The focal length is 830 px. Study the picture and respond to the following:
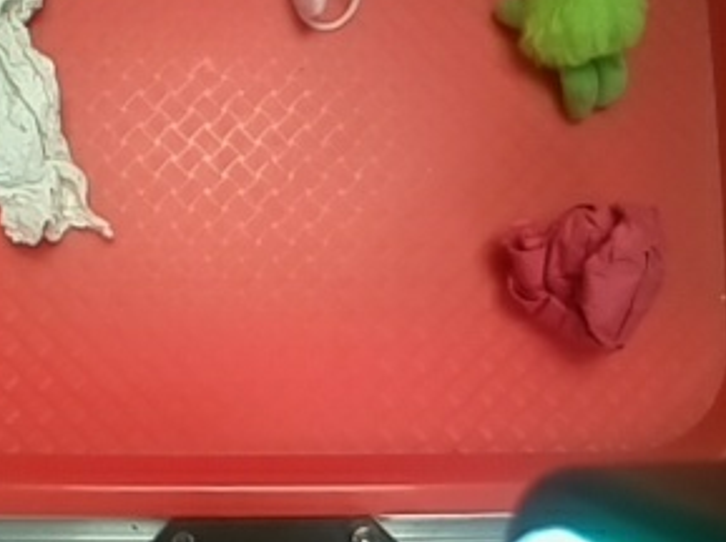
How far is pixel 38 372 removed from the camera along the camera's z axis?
267 millimetres

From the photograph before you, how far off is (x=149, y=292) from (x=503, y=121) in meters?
0.14

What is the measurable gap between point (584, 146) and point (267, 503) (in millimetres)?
170

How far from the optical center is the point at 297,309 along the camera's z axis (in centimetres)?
28.8

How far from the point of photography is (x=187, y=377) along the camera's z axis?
0.28 m

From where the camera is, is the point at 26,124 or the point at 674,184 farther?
the point at 674,184

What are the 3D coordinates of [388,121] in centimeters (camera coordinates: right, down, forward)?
(0.9, -5.3, 30.1)

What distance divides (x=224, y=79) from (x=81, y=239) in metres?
0.08

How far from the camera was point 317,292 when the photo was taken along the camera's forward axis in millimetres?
290

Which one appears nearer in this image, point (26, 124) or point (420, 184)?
point (26, 124)

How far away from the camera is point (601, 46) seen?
291 mm

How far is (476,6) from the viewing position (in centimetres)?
31.3

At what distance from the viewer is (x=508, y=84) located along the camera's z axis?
1.025ft

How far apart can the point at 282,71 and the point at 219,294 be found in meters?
0.08

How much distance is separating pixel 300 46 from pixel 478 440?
0.498ft

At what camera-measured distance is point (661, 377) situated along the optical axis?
313 millimetres

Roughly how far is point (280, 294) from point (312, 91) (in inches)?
2.88

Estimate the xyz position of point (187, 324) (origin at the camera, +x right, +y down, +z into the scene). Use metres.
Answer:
(-0.059, 0.018, 0.279)

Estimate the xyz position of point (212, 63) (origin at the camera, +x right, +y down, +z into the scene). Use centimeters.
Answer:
(-5.2, -7.3, 29.0)

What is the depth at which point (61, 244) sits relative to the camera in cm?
27.2
